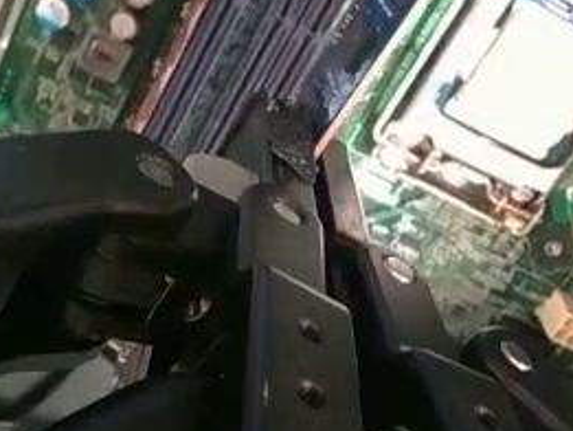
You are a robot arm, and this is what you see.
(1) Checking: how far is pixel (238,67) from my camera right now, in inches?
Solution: 8.3 inches
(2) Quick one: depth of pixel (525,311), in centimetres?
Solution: 25.5 centimetres
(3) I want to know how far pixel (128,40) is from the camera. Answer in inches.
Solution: 8.1 inches
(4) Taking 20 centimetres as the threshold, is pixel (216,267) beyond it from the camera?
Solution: no
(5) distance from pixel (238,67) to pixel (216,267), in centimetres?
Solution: 10.6 centimetres
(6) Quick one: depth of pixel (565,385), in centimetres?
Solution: 11.9 centimetres
